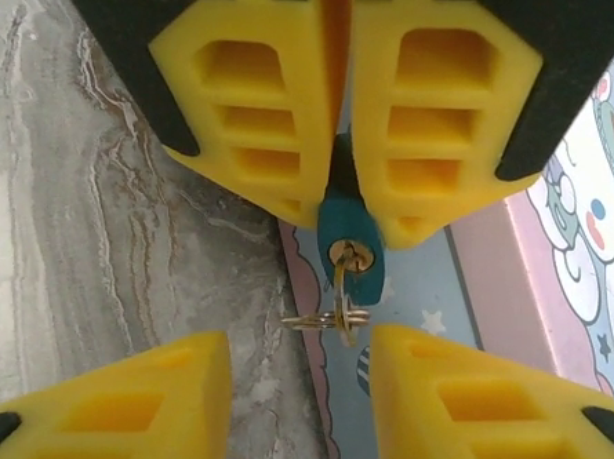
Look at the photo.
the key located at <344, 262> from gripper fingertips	0.018 meters
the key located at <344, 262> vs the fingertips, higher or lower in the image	higher
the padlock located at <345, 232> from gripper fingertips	0.023 meters
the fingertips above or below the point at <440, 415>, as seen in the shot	above
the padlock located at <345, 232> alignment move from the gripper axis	right 0.008 meters; up 0.021 meters
